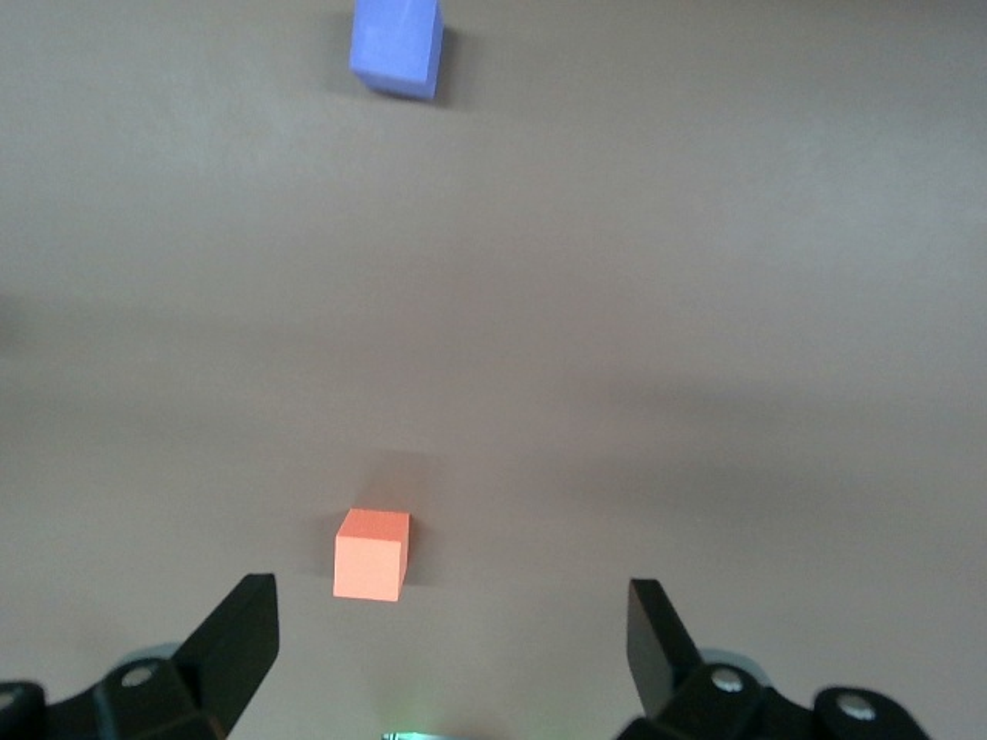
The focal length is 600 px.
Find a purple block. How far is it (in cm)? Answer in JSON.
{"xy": [397, 45], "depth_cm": 45.6}
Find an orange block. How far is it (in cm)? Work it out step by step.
Position in the image: (372, 552)
Edges: (367, 598), (374, 511)
Size in pixels = √((374 - 367)² + (598 - 511)²) = 87 px
Real size ≈ 8.2 cm
Distance from the camera = focal length · real size / size in pixels = 600 · 8.2 / 87 = 56.6 cm
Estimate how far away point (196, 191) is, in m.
0.527
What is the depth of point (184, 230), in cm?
53.4
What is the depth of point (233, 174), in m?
0.524
